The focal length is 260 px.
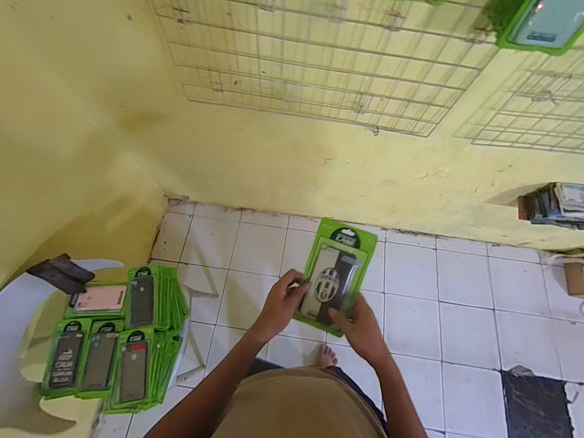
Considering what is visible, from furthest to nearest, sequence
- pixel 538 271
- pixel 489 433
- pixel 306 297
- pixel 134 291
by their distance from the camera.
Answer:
1. pixel 538 271
2. pixel 489 433
3. pixel 134 291
4. pixel 306 297

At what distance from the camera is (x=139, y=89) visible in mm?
1070

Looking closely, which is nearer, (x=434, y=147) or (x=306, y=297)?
(x=306, y=297)

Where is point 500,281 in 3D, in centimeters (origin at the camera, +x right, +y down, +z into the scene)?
(115.1, 34.6, 143.4)

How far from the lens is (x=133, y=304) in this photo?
0.84 m

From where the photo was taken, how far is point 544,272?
1.44 m

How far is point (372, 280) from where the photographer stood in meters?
1.44

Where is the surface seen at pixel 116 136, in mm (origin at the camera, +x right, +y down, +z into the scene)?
(-741, -350, 1097)

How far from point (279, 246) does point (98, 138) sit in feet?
3.16

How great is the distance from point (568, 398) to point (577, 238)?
78.8 centimetres

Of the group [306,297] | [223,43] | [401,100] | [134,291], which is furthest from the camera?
[134,291]

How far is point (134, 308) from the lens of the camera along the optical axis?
33.23 inches

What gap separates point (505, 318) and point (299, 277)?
1.48 m

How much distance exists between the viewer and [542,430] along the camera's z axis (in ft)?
3.98

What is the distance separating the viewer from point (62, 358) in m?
0.78

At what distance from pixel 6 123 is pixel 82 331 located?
651 millimetres

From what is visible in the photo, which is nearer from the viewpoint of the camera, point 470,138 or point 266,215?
point 470,138

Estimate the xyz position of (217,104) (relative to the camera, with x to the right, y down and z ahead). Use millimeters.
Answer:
(-226, -349, 794)

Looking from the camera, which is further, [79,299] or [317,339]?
[317,339]

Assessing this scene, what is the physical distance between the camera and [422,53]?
576 millimetres

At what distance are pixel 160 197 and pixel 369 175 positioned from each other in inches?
44.63

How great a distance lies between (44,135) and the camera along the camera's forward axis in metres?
0.86

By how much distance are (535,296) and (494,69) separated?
4.654 feet
